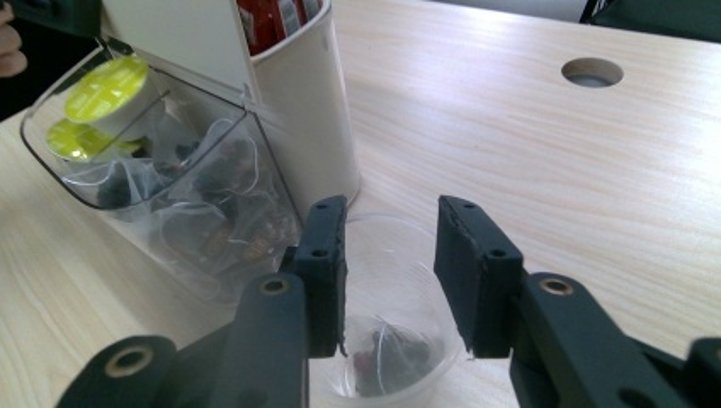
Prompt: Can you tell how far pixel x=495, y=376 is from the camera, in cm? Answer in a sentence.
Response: Relative to the camera, pixel x=495, y=376 sits at a depth of 19 centimetres.

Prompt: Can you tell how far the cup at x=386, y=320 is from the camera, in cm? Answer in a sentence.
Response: Relative to the camera, the cup at x=386, y=320 sits at a depth of 22 centimetres.

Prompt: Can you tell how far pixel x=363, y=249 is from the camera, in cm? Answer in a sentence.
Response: Relative to the camera, pixel x=363, y=249 sits at a depth of 25 centimetres.

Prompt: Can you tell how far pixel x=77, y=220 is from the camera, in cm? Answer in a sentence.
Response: Relative to the camera, pixel x=77, y=220 sits at a depth of 32 centimetres.

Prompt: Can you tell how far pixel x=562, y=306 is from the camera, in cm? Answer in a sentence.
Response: Relative to the camera, pixel x=562, y=306 sits at a depth of 6 centimetres.

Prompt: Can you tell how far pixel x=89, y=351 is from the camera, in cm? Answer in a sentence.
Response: Relative to the camera, pixel x=89, y=351 sits at a depth of 24 centimetres.

